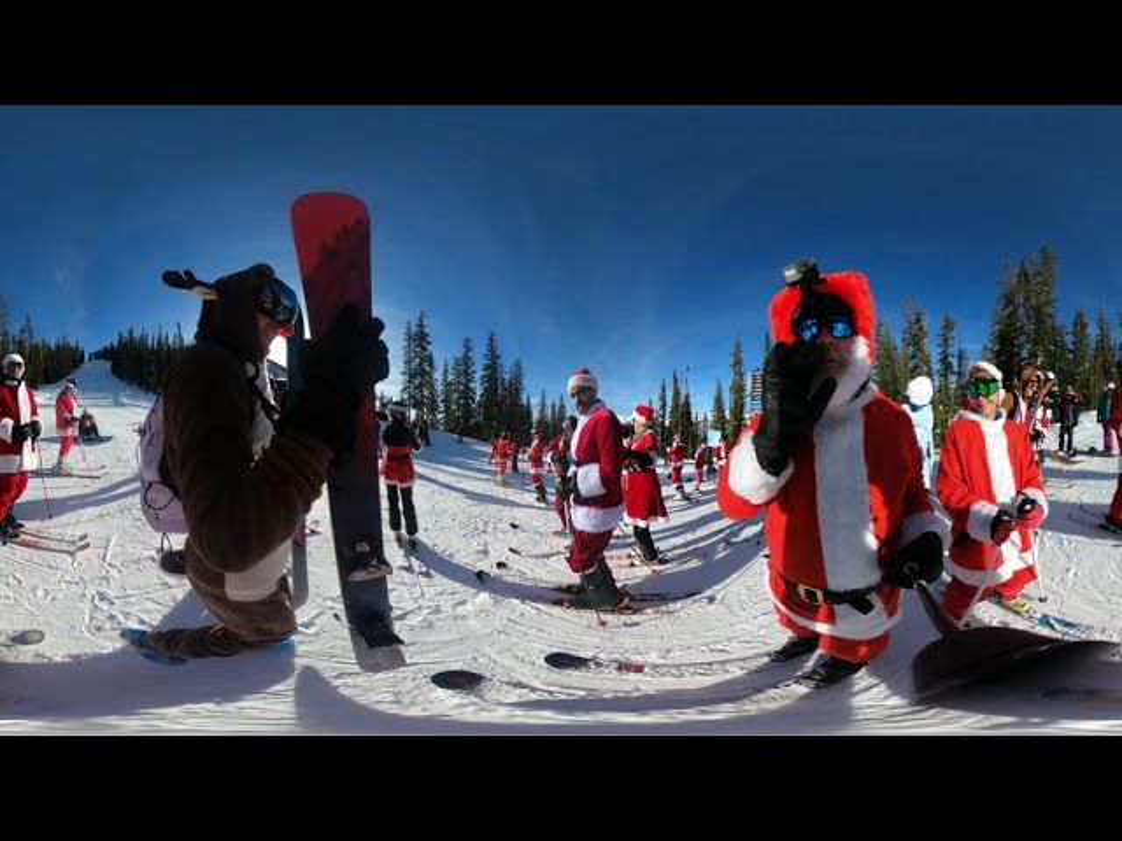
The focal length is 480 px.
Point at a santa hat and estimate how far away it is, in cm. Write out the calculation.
Pixel: (826, 303)
Edge pixels: (768, 309), (872, 302)
Apparent size = sqrt((872 - 768)**2 + (309 - 302)**2) = 104 px
Actual size ~ 31.1 cm
Depth = focal length * actual size / apparent size = 480 * 31.1 / 104 = 143.5 cm
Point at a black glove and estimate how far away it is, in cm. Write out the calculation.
Pixel: (337, 381)
Edge pixels: (318, 437), (358, 310)
Apparent size = sqrt((358 - 318)**2 + (437 - 310)**2) = 133 px
Actual size ~ 33.7 cm
Depth = focal length * actual size / apparent size = 480 * 33.7 / 133 = 121.6 cm
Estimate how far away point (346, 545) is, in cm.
148.5
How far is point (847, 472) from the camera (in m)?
1.46
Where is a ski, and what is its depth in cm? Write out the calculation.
Pixel: (358, 477)
Edge pixels: (326, 193), (376, 670)
Apparent size = sqrt((376 - 326)**2 + (670 - 193)**2) = 480 px
Actual size ~ 151.5 cm
Depth = focal length * actual size / apparent size = 480 * 151.5 / 480 = 151.5 cm
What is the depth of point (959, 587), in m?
1.77
